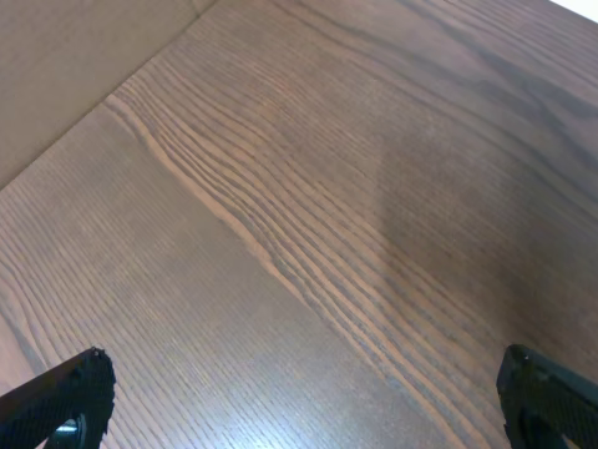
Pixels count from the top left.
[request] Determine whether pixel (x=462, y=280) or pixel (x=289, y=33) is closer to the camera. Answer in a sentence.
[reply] I'd say pixel (x=462, y=280).
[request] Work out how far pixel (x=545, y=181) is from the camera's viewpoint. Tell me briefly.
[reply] Somewhere near 31.2 centimetres.
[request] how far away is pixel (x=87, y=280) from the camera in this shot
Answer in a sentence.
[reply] The depth is 34.5 centimetres.
